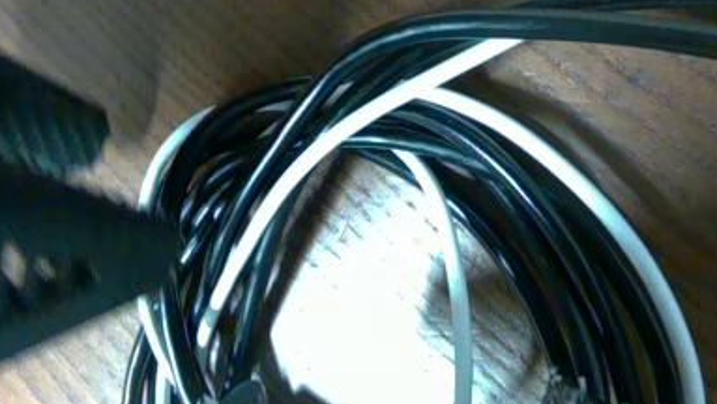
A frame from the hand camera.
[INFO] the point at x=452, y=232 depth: 10.9 cm
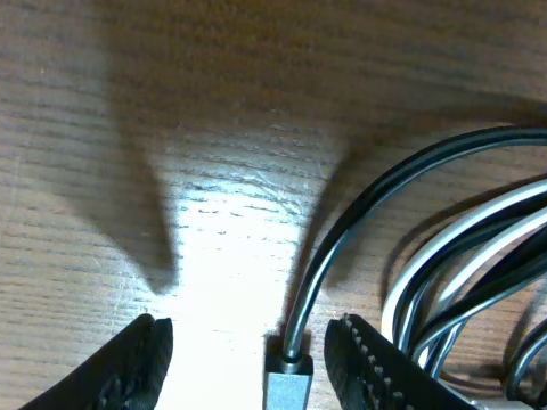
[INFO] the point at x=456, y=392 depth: 13.9 cm
